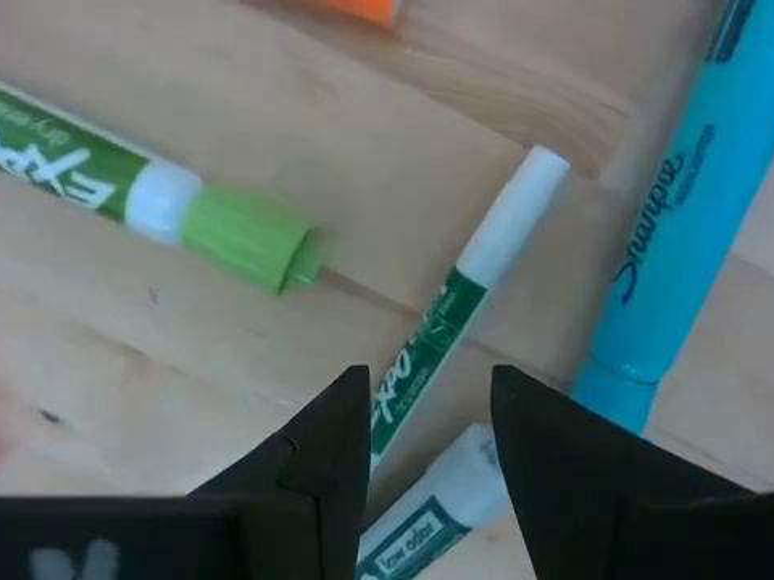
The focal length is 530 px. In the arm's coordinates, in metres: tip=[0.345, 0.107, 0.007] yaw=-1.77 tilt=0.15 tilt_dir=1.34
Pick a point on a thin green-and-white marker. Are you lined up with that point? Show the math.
Thin green-and-white marker: at (447, 327)
Going straight down, the gripper lands at: (433, 360)
Gap right in the image: about 0.003 m
Gap up in the image: about 0.008 m
Image right, in the arm's axes = (cos(yaw), sin(yaw)) = (cos(-1.77), sin(-1.77)) = (-0.198, -0.980)
Image up, in the arm's axes = (-sin(yaw), cos(yaw)) = (0.980, -0.198)
Move = gap right * image right + gap up * image up = 0.003 * (-0.198, -0.980) + 0.008 * (0.980, -0.198) = (0.007, -0.005) m
Goal = tip + move = (0.345, 0.107) + (0.007, -0.005) = (0.352, 0.102) m
Length of the move = sqrt(0.007^2 + (-0.005)^2) = 0.009 m
Lined up (within 0.02 m)? 0.009 < 0.02, so yes
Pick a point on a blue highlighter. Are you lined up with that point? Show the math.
Blue highlighter: at (703, 210)
Going straight down, the gripper lands at: (433, 360)
Gap right in the image: about 0.048 m
Gap up in the image: about 0.036 m
Image right, in the arm's axes = (cos(yaw), sin(yaw)) = (cos(-1.77), sin(-1.77)) = (-0.198, -0.980)
Image up, in the arm's axes = (-sin(yaw), cos(yaw)) = (0.980, -0.198)
Move = gap right * image right + gap up * image up = 0.048 * (-0.198, -0.980) + 0.036 * (0.980, -0.198) = (0.026, -0.054) m
Goal = tip + move = (0.345, 0.107) + (0.026, -0.054) = (0.371, 0.053) m
Length of the move = sqrt(0.026^2 + (-0.054)^2) = 0.060 m
Lined up (within 0.02 m)? 0.060 >= 0.02, so no
